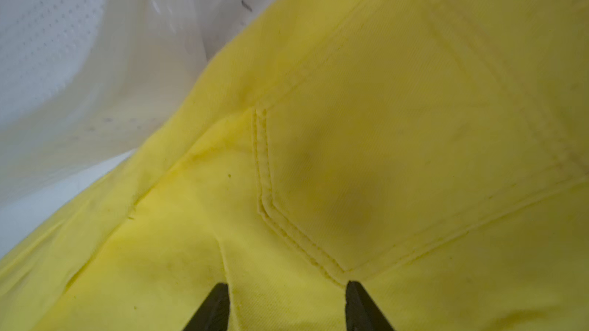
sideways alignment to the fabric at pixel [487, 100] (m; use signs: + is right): +0.097
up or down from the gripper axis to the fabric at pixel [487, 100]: up
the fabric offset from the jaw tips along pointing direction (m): 0.055
